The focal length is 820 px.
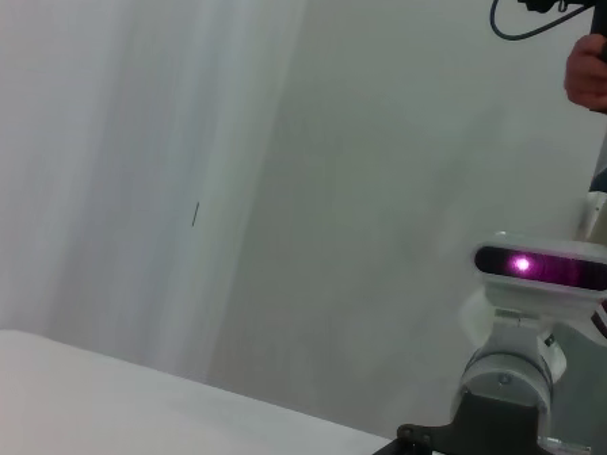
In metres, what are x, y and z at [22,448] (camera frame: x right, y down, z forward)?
(-0.204, 0.162, 0.620)

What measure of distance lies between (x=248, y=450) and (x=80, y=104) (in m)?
0.419

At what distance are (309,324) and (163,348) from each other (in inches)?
15.93

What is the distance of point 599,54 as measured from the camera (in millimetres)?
862

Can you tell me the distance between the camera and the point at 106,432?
68.1cm

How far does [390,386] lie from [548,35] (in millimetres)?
785

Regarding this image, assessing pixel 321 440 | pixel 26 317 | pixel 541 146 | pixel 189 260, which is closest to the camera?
pixel 321 440

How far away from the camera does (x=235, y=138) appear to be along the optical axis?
1.450 meters

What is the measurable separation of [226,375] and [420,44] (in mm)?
790

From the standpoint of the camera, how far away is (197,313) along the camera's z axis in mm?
1522

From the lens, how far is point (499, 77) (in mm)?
1651

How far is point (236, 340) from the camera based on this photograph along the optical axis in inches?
68.01

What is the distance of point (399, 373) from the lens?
171.7 centimetres

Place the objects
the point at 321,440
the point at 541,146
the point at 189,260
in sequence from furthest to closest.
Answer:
the point at 541,146 → the point at 189,260 → the point at 321,440

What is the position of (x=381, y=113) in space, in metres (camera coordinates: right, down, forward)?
(0.159, -0.234, 1.674)

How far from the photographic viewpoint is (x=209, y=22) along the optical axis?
3.873 feet

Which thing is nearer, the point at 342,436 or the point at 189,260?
the point at 342,436

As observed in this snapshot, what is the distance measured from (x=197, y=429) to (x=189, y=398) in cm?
8.8

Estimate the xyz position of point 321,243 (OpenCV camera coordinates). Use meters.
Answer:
(0.038, 0.032, 1.705)

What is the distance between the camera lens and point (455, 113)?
1665mm

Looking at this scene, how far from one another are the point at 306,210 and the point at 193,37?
0.625 meters

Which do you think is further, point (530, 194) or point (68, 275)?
point (530, 194)
